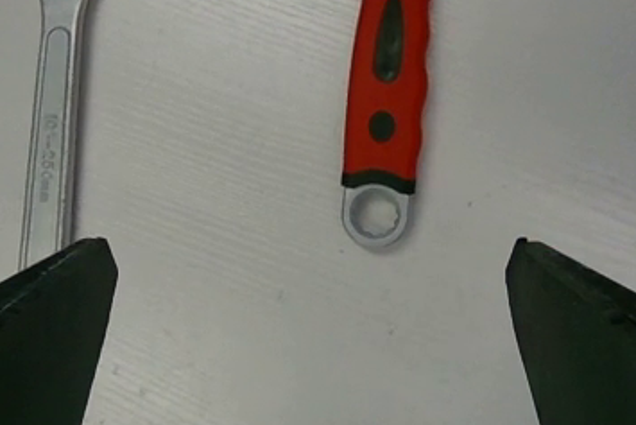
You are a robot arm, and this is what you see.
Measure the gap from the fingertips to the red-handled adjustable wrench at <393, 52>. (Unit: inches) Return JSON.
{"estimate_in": 7.3}
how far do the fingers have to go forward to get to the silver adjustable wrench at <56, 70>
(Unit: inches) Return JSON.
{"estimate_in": 7.3}
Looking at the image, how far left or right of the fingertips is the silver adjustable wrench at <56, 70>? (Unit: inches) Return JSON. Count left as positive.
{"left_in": 5.0}
